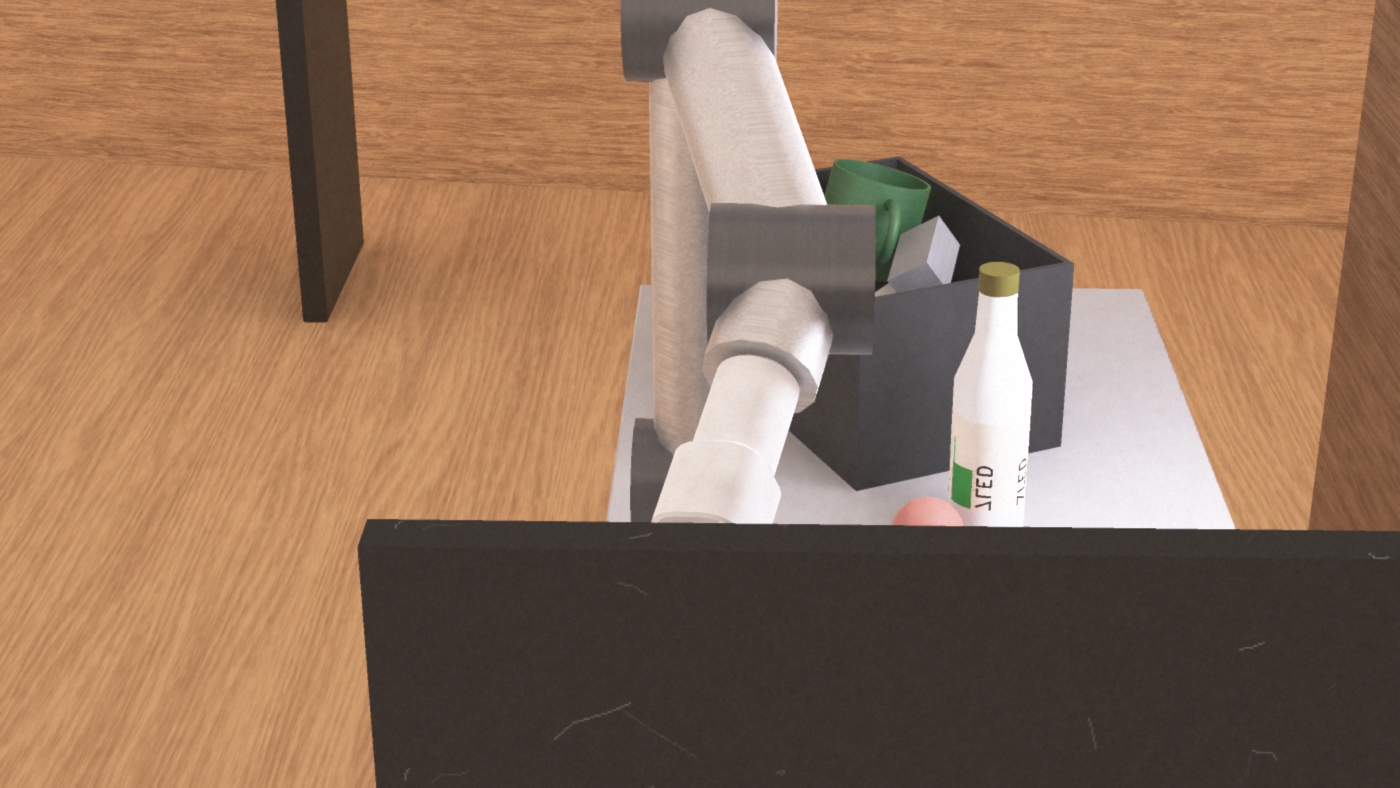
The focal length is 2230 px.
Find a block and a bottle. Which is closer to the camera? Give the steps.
Block: at (924, 257), depth ≈ 188.3 cm
Bottle: at (991, 410), depth ≈ 170.2 cm
Comparison: 170.2 < 188.3
Closer to the camera: bottle
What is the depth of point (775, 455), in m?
1.137
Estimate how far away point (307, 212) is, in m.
4.212
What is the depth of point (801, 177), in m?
1.221
